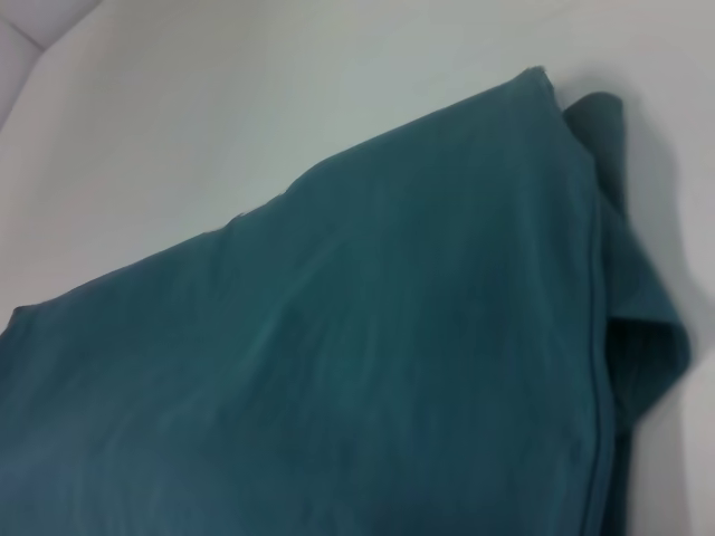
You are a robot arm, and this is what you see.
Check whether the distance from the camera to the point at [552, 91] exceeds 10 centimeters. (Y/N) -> Y
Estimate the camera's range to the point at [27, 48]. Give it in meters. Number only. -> 1.145
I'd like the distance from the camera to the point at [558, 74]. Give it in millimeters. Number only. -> 335
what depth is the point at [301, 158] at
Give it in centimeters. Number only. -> 44.8
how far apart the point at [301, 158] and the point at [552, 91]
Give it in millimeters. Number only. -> 180
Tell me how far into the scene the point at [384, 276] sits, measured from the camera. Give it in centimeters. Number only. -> 32.5
